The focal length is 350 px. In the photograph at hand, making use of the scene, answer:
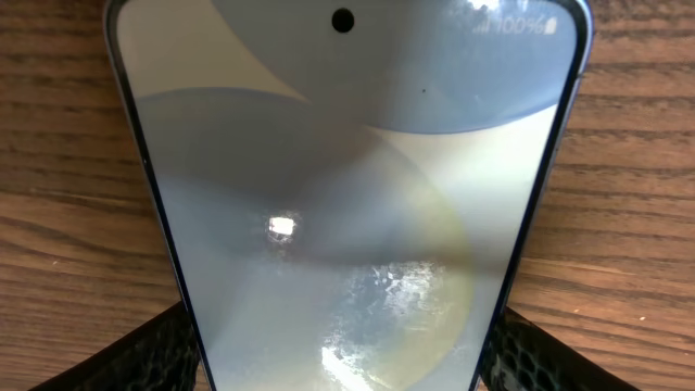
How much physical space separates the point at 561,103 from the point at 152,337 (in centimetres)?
9.0

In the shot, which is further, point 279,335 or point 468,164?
point 279,335

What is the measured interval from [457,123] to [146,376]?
0.254 feet

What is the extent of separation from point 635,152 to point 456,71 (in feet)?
0.148

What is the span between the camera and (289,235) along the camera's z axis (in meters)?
0.075

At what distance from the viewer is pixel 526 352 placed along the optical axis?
0.074 m

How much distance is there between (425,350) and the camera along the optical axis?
0.089 metres

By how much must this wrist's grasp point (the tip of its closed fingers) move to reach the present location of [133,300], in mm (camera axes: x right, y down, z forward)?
(-58, -5, 1)

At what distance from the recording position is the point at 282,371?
3.73 inches

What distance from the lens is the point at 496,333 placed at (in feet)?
0.278

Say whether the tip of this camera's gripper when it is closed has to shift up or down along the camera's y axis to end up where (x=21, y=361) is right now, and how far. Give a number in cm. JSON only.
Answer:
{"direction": "down", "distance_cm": 1.8}

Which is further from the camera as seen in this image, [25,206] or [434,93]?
[25,206]

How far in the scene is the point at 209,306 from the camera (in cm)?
8.4

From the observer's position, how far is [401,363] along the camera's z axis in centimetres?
9.2

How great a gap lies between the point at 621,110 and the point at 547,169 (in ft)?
0.061

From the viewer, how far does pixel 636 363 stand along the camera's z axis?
0.346 feet

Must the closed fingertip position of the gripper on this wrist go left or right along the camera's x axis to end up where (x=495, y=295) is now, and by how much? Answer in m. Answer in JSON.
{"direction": "right", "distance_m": 0.034}

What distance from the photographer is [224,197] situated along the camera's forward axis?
0.232 feet

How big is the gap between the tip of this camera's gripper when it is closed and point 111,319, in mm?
67

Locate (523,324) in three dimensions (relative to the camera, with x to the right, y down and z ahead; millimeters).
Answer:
(39, 29, 79)

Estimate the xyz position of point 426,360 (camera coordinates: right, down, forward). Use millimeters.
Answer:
(20, 42, 91)

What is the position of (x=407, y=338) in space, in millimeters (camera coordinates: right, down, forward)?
(15, 35, 88)

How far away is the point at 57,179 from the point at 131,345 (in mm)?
41

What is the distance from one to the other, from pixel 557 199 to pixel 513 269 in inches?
0.73
